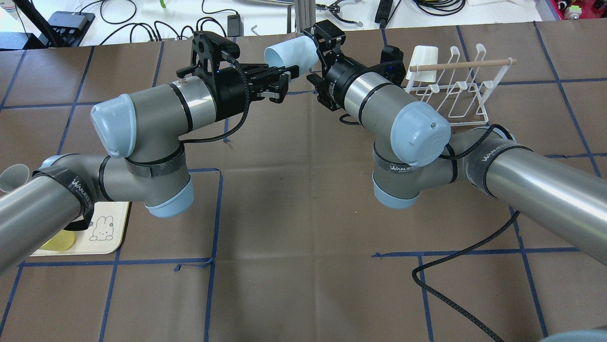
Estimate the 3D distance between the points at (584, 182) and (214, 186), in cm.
74.9
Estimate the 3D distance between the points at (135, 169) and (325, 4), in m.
1.016
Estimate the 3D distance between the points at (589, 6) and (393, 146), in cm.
124.8
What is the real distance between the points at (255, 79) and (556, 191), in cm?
42.7
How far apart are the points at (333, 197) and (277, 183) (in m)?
0.150
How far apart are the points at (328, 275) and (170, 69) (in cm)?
79.5
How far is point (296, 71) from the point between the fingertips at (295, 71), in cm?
1.8
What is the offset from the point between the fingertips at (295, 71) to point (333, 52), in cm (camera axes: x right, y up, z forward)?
6.4, 1.0, -6.6
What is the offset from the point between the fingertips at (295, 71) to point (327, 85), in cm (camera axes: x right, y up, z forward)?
5.5, -4.5, -6.8
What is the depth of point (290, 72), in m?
0.585
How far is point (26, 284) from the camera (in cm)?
79.9
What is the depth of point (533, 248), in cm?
76.8
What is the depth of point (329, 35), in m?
0.526
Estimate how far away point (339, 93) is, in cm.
51.8
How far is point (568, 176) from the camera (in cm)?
35.7
